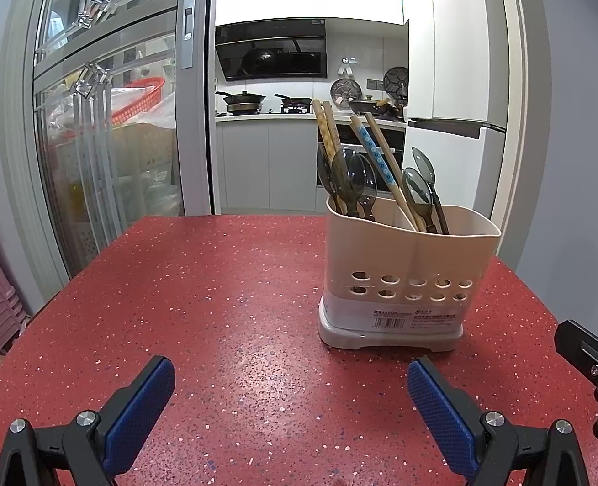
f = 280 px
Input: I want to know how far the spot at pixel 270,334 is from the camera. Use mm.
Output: 277 mm
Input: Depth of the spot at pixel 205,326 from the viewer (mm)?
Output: 284 mm
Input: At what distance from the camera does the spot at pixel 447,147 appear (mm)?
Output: 775 mm
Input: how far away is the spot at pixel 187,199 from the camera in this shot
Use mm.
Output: 611 mm
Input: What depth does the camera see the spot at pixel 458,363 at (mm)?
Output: 235 mm
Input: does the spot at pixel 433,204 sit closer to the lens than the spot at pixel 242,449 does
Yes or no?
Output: no
